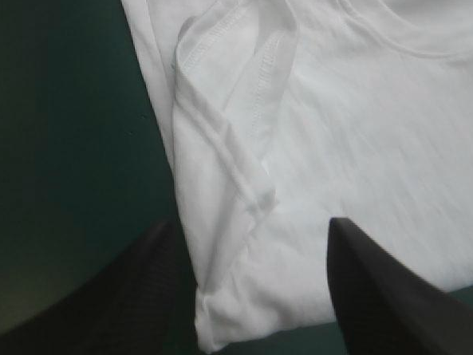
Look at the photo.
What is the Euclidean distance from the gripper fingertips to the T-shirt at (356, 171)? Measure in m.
Around 0.171 m, I'd say.
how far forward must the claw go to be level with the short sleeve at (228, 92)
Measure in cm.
Still 17.0 cm.
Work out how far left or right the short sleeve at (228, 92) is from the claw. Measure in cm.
About 1.4 cm to the left.
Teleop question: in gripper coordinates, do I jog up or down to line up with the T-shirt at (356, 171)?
Move down.
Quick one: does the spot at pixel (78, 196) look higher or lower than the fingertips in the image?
The spot at pixel (78, 196) is higher in the image.
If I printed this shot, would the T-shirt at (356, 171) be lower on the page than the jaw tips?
No.
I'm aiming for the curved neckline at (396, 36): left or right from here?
The curved neckline at (396, 36)? right.
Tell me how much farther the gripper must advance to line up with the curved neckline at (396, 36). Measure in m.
About 0.214 m along the axis.
